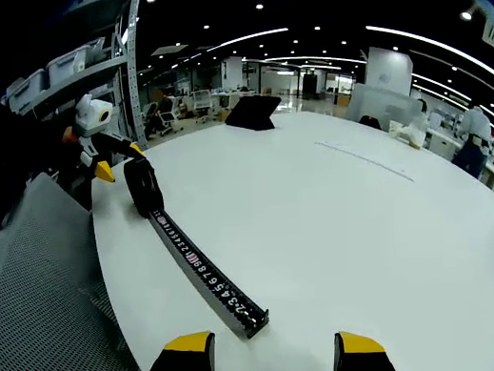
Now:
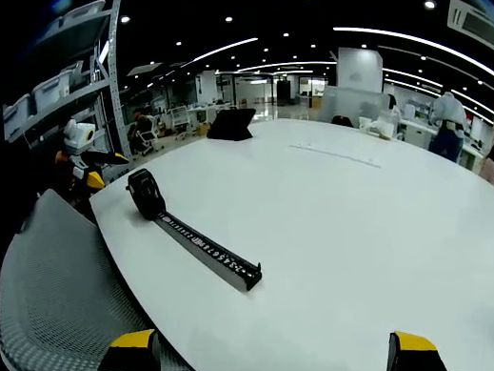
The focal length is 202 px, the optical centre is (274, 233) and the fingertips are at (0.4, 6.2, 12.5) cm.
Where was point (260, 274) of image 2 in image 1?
[266, 320]
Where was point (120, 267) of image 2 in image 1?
[104, 272]
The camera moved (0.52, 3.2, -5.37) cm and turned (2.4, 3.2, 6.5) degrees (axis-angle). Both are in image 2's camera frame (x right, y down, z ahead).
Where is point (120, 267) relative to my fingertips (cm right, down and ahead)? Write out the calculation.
Same point in image 1: (104, 272)
Lens distortion: too large to triangulate
Estimated depth ≈ 22.7 cm
Right of the camera ≈ -22.1 cm
Down from the camera ≈ 4.9 cm
Offset = (right, down, depth) − fingertips = (-22.1, 4.9, 22.7) − (0.4, 6.2, 12.5) = (-22.5, -1.3, 10.2) cm
Is that point where the fingertips would close? no
